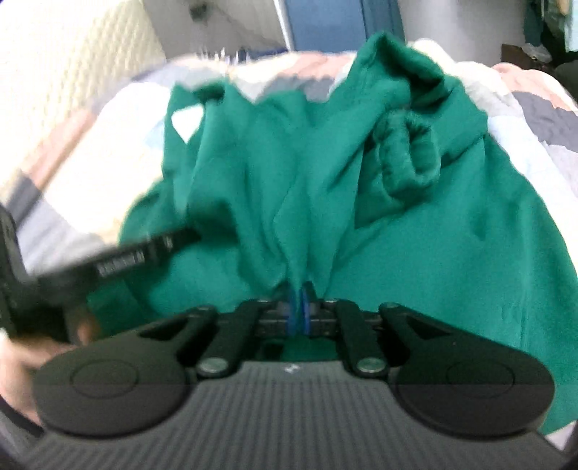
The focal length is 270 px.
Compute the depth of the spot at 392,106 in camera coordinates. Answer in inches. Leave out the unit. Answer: 10.4
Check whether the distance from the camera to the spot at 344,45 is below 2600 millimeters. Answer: yes
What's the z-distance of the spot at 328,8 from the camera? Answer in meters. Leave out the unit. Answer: 1.007
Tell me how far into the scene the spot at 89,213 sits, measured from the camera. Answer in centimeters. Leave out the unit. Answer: 40.4
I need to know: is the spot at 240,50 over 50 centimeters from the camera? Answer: yes
